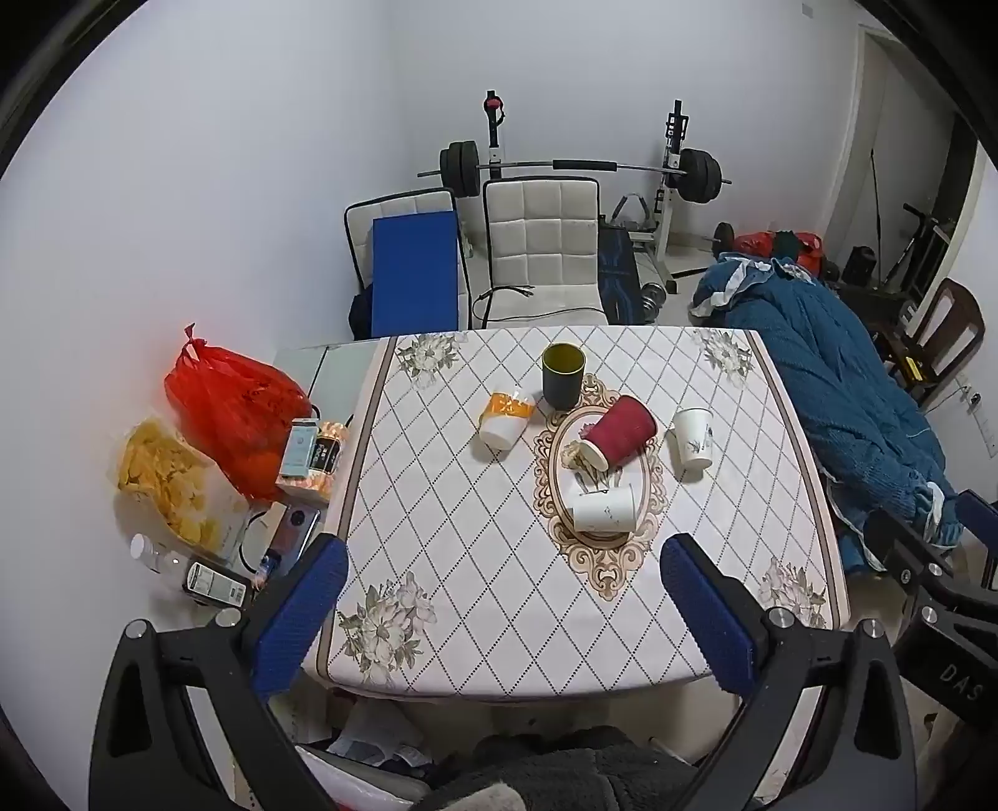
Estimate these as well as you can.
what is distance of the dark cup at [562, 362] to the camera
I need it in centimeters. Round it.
64 cm
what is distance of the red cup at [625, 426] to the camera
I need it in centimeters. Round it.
58 cm
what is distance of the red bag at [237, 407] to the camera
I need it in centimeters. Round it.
55 cm
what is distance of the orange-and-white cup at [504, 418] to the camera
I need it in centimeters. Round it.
61 cm
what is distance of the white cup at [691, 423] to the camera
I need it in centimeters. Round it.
58 cm
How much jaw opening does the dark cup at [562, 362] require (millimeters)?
65 mm
